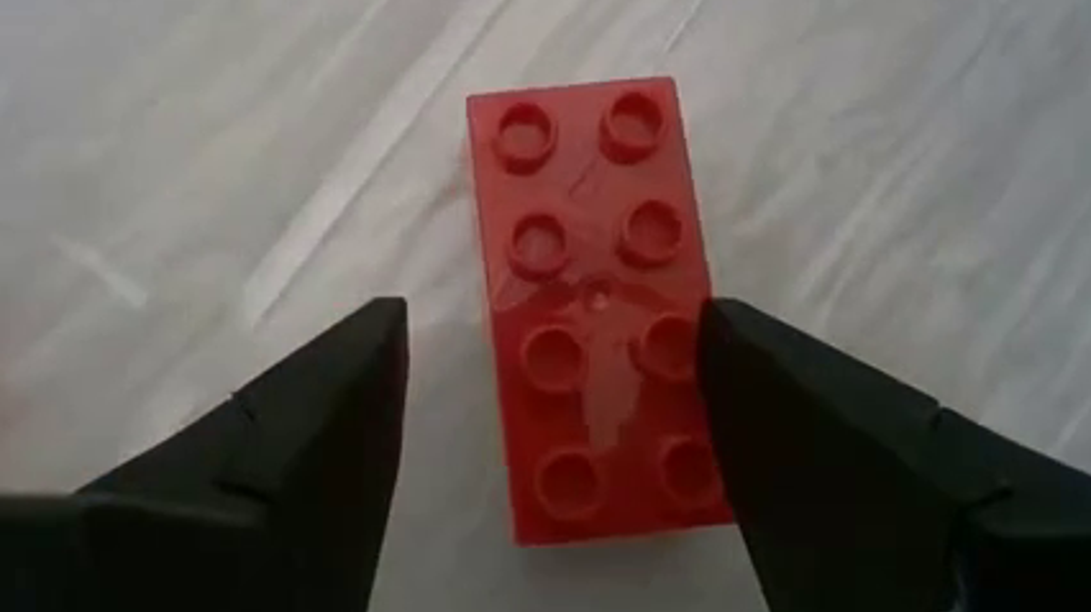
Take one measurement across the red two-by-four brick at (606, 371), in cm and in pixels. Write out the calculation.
Actual span ~ 6.2 cm
Endpoints: (575, 85), (625, 536)
Span in the image = sqrt((625 - 575)**2 + (536 - 85)**2) = 454 px
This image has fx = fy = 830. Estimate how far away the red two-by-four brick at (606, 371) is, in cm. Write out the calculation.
Depth = focal length * actual span / span in the image = 830 * 6.2 / 454 = 11.3 cm
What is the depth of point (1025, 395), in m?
0.133
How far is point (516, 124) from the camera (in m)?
0.121
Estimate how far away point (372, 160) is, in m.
0.143
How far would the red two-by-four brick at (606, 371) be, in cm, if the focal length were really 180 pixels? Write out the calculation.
Depth = focal length * actual span / span in the image = 180 * 6.2 / 454 = 2.5 cm
